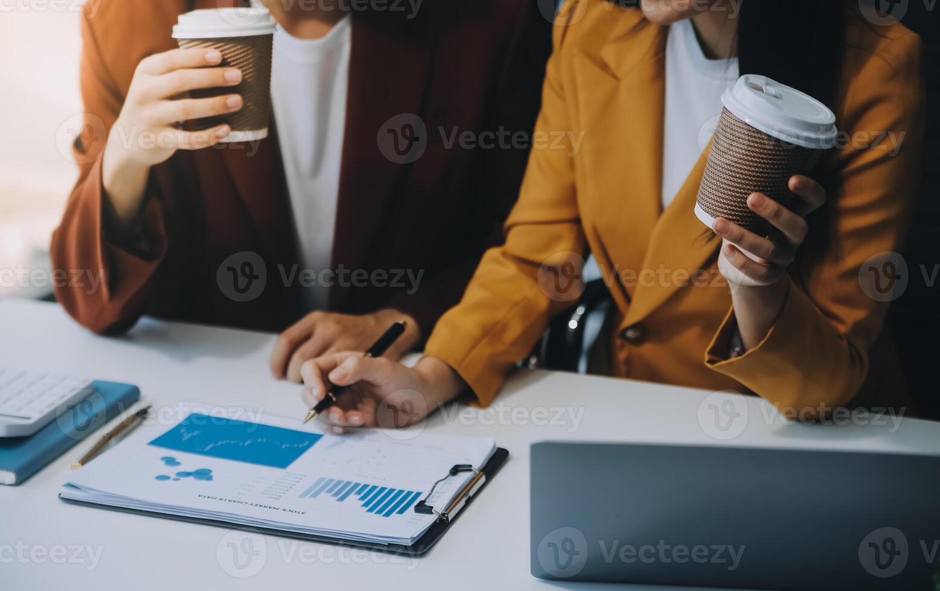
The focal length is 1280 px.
Length of the clipboard (longest side)? No need to be exact.
Answer: Approximately 11 inches.
What's the real length of the document with charts, longest dimension? No need to be exact.
Answer: Approximately 12 inches.
Please estimate the real-world length of the ribbed brown paper cup at column 760, row 148, taking its longest visible dimension. No need to be exact.
Answer: Approximately 4 inches.
